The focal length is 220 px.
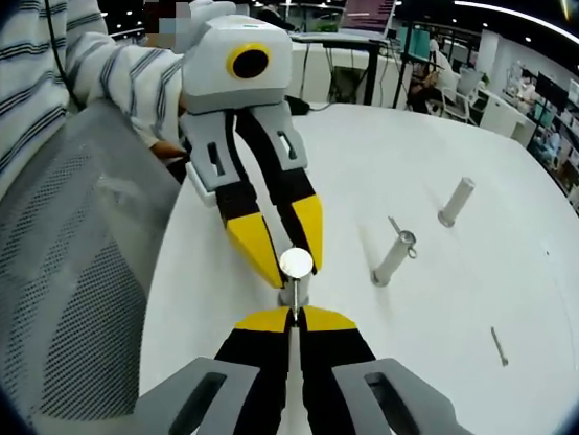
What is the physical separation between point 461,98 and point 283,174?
7.748ft

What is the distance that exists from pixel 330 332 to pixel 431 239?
19.4 centimetres

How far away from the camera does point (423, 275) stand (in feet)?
0.61

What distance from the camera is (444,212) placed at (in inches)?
8.92

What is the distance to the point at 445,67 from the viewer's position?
51.93 inches

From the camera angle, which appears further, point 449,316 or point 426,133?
point 426,133

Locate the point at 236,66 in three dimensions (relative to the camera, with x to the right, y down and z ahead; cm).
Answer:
(-3.1, -8.7, 10.4)

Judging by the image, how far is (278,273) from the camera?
0.407ft

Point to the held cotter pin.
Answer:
(295, 295)

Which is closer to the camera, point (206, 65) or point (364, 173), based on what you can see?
point (206, 65)

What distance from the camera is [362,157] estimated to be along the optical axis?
31.7cm

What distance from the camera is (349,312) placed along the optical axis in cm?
16.6

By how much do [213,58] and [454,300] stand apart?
0.28m

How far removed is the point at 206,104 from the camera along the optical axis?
4.93 inches

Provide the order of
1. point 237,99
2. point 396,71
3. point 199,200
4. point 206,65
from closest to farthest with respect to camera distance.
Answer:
point 206,65, point 237,99, point 199,200, point 396,71

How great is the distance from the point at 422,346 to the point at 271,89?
0.23 m

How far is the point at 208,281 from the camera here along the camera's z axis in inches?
7.17

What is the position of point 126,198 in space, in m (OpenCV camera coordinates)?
(-0.182, -0.020, 0.200)
